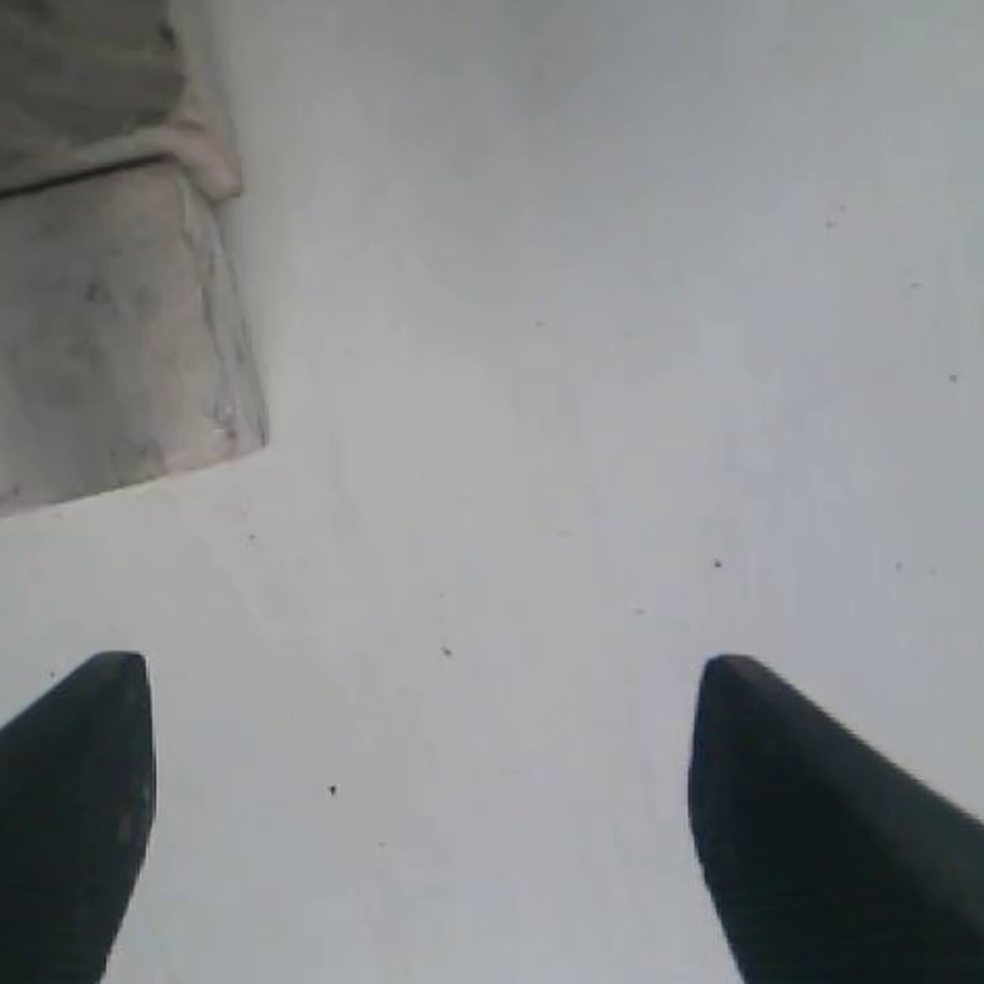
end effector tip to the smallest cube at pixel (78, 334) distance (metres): 0.063
